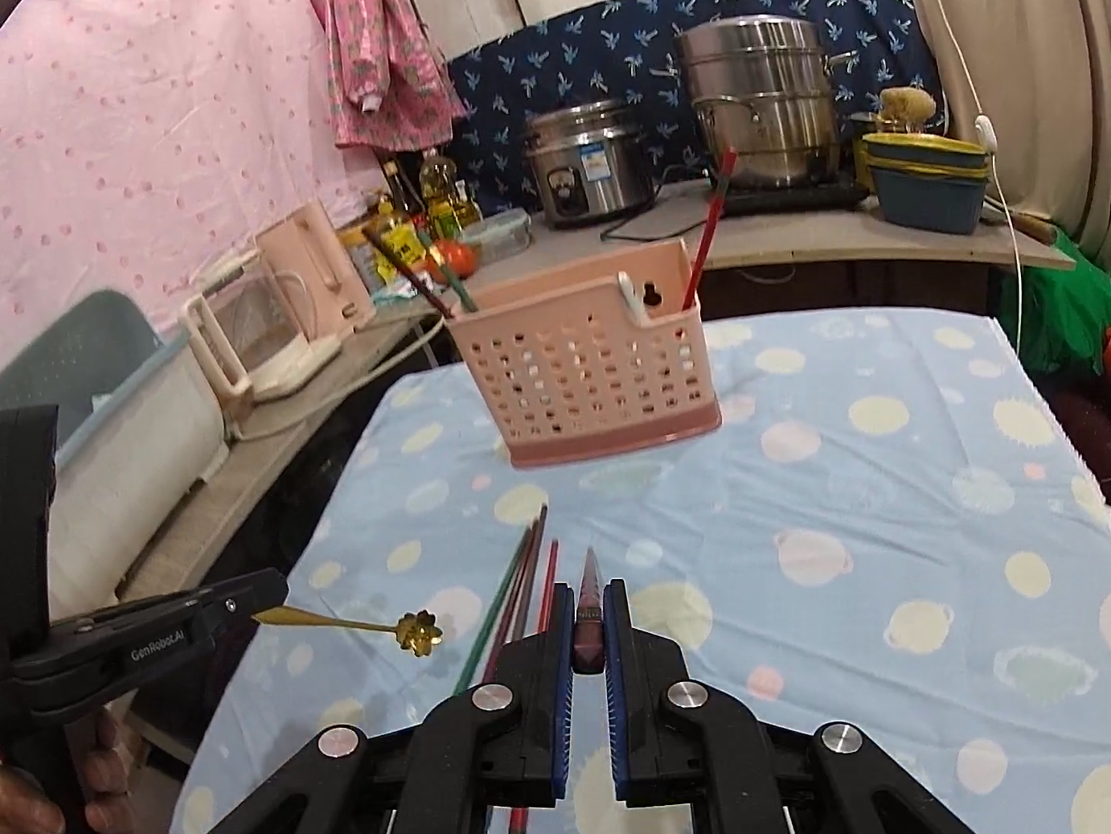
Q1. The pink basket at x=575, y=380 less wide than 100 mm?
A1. no

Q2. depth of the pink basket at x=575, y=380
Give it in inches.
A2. It's about 14.7 in away.

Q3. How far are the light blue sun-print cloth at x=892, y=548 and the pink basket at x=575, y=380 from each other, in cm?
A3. I get 25.4 cm.

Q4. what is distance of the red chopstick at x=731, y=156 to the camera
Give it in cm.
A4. Close to 29.7 cm.

